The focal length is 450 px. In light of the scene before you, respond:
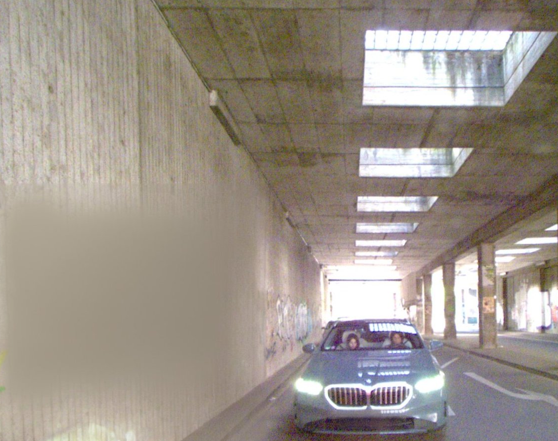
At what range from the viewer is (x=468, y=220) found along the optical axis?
49.9 ft

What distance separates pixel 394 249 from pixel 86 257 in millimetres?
19780

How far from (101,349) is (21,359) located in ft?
3.05

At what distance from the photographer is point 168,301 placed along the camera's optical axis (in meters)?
5.44

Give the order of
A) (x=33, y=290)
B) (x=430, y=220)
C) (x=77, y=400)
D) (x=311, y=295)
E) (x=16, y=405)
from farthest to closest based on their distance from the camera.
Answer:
(x=311, y=295), (x=430, y=220), (x=77, y=400), (x=33, y=290), (x=16, y=405)

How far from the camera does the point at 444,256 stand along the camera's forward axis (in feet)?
77.3

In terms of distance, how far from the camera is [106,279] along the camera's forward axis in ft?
13.9

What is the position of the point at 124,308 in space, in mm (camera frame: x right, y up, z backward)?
(-1409, -847, -4471)

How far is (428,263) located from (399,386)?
81.1 feet

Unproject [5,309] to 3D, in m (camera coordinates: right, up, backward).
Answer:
(-1.65, -0.58, -3.07)

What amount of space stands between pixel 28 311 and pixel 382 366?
406 centimetres

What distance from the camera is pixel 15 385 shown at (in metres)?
3.03

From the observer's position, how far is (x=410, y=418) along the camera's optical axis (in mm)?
4407

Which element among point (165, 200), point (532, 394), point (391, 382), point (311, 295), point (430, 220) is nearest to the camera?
point (391, 382)

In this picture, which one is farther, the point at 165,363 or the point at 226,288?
the point at 226,288

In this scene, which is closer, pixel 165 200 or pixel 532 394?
pixel 165 200

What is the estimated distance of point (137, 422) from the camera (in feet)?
14.4

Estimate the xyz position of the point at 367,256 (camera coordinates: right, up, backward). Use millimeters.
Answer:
(5150, -2030, -25787)

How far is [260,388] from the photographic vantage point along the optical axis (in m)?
9.83

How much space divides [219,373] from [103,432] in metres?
3.34

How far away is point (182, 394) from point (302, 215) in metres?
10.2

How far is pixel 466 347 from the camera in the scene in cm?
1745

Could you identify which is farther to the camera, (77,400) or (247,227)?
(247,227)
